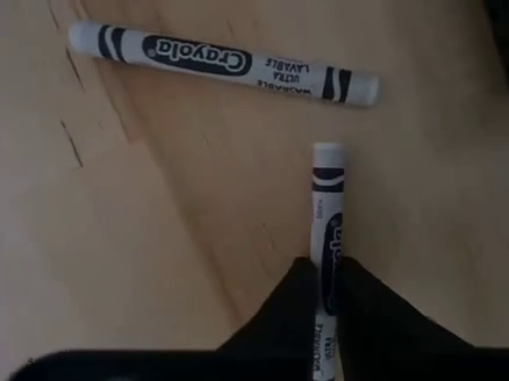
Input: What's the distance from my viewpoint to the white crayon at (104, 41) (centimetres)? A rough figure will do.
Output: Roughly 9 cm.
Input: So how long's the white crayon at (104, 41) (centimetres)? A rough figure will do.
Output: Roughly 8 cm.
